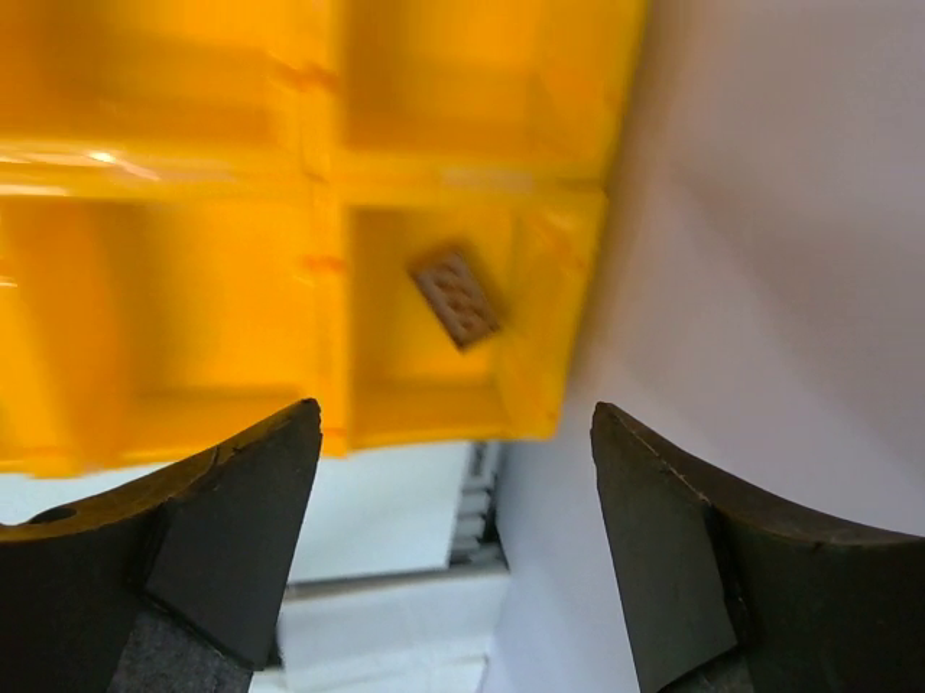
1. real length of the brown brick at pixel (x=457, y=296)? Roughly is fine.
around 6 cm
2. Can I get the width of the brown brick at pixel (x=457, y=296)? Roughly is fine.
around 3 cm
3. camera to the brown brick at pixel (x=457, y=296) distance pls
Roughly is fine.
around 33 cm
